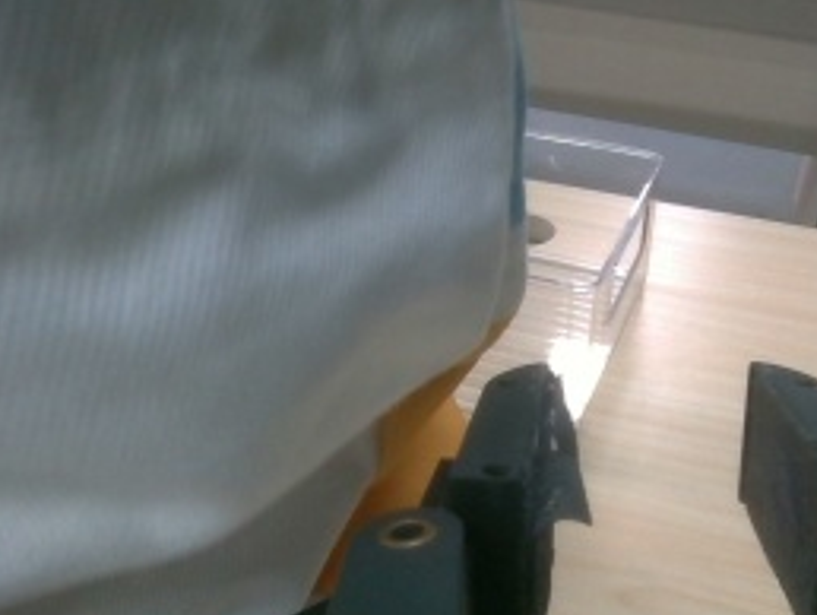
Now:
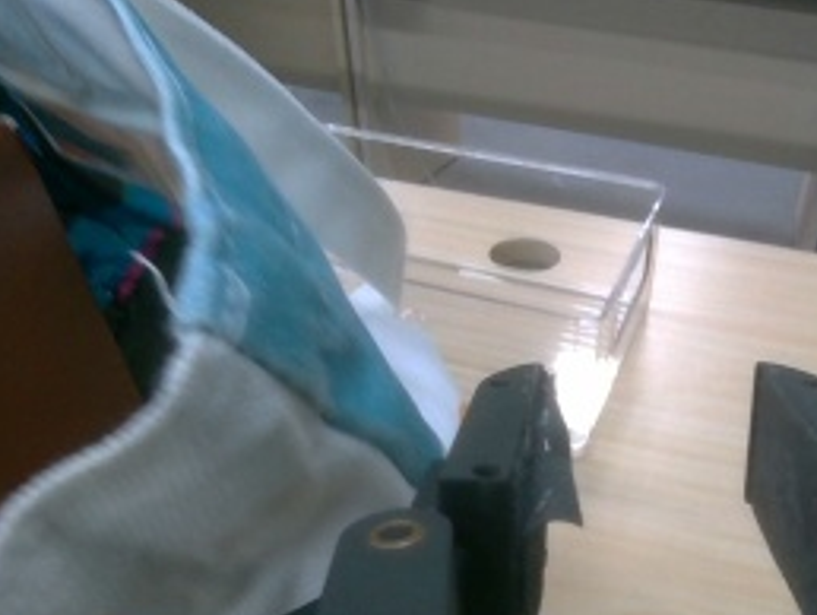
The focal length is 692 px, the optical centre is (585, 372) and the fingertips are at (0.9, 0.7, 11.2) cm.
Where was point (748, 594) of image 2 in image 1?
[746, 569]
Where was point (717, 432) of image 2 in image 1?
[713, 407]
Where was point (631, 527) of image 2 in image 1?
[627, 503]
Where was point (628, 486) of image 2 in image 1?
[624, 461]
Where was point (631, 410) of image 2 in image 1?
[627, 384]
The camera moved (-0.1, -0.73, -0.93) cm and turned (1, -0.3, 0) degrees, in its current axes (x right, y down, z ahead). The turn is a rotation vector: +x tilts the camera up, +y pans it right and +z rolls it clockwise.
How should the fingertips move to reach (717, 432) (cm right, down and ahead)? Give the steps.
In image 1: (713, 407)
Lens distortion: small
With the camera's turn undone = (713, 407) rotated by (-1, 0.3, 0) degrees = (717, 419)
Parallax in y = 419 - 432 = -13 px
Pixels from centre = 419 - 372 = 47 px
Depth = (focal length × move down - pixels from centre × move ahead) / parallax = (692 × (-0.73) - 47 × (-0.93)) / (-13) = (-505.16 - (-43.71)) / (-13) = -461.45 / (-13) = 35.5 cm
Right of the camera = (x - centre x) × depth / focal length = (717 - 585) × 35.5 / 692 = 6.8 cm
Down from the camera = (y - centre y) × depth / focal length = (432 - 372) × 35.5 / 692 = 3.1 cm
Offset = (right, down, depth) - fingertips = (6.8, 3.1, 35.5) - (0.9, 0.7, 11.2) = (5.9, 2.4, 24.3) cm
Would the fingertips close on that exact spot? no
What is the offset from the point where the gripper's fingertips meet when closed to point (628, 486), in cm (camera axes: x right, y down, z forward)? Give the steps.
In image 1: (624, 461)
Lens distortion: small
With the camera's turn undone = (624, 461) rotated by (-1, 0.3, 0) degrees = (628, 473)
Parallax in y = 473 - 486 = -13 px
Pixels from centre = 473 - 372 = 101 px
Depth = (focal length × move down - pixels from centre × move ahead) / parallax = (692 × (-0.73) - 101 × (-0.93)) / (-13) = (-505.16 - (-93.93)) / (-13) = -411.23 / (-13) = 31.6 cm
Right of the camera = (x - centre x) × depth / focal length = (628 - 585) × 31.6 / 692 = 2.0 cm
Down from the camera = (y - centre y) × depth / focal length = (486 - 372) × 31.6 / 692 = 5.2 cm
Offset = (right, down, depth) - fingertips = (2.0, 5.2, 31.6) - (0.9, 0.7, 11.2) = (1.1, 4.5, 20.4) cm
Would the fingertips close on that exact spot? no
